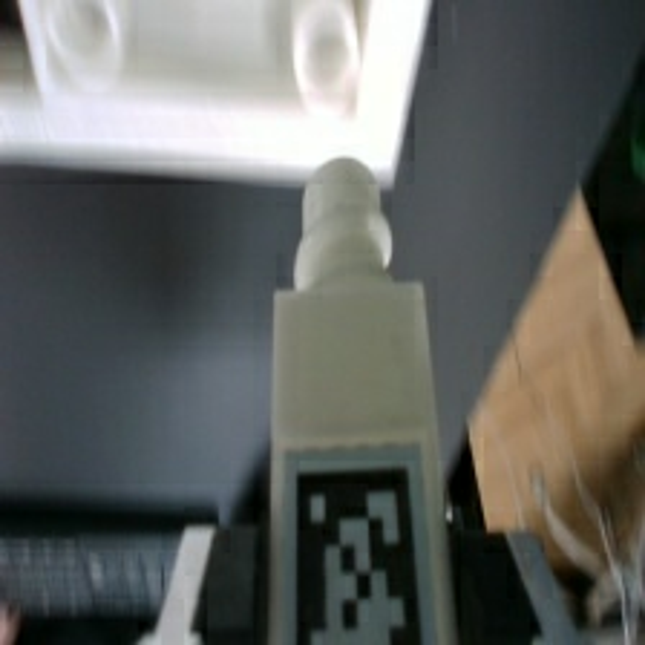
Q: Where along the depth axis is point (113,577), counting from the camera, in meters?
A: 0.532m
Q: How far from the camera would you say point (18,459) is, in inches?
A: 16.6in
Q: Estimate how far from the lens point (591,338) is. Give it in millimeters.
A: 1802mm
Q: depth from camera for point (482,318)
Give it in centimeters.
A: 38.4cm
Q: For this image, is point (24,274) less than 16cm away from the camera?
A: No
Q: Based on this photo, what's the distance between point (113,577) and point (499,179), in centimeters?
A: 48.3cm
